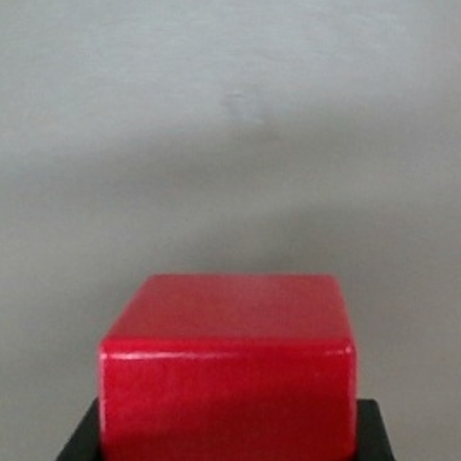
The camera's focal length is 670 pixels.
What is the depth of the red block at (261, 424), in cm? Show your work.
Physical size ≈ 5.0 cm
Edges: (102, 424), (354, 424)
Apparent size = 354 − 102 = 252 px
Depth = focal length × physical size / apparent size = 670 × 5.0 / 252 = 13.3 cm
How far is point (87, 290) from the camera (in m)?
0.346
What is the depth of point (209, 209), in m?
0.343
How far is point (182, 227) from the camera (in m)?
0.344
